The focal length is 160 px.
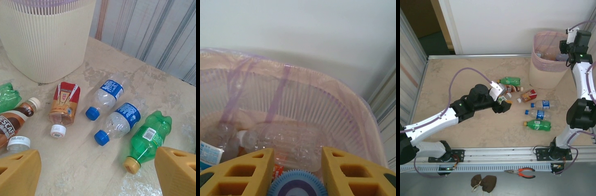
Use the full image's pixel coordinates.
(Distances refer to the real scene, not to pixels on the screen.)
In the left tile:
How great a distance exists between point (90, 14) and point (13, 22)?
18.2 cm

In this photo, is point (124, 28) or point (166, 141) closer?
point (166, 141)

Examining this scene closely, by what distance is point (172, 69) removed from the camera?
63.7cm

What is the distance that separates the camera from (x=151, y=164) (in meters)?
0.355

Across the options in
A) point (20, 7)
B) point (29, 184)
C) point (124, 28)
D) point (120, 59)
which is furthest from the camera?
point (124, 28)

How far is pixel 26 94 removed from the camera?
0.417 m

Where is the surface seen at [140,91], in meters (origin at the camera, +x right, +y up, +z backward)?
(0.131, 0.018, -0.496)

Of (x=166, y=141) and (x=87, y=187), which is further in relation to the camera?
(x=166, y=141)

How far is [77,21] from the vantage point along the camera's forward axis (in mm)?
366

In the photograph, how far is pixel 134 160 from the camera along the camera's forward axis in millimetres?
308

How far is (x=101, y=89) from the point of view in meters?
0.403

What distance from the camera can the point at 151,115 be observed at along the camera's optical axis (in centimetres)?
38.4

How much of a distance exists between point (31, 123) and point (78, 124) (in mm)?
110

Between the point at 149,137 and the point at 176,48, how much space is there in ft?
1.340

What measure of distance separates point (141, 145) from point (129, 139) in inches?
2.49

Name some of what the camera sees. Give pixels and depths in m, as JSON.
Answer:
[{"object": "brown Nescafe bottle", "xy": [1, 128], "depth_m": 0.289}, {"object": "red-label bottle", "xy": [64, 106], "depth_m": 0.343}, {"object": "green bottle", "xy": [147, 136], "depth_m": 0.327}, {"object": "white-capped bottle", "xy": [18, 143], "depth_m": 0.292}, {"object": "worktop", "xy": [178, 98], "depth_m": 0.508}]

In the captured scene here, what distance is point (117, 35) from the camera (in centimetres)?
67.0

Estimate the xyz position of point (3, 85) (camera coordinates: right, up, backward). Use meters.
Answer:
(-0.212, 0.028, -0.351)
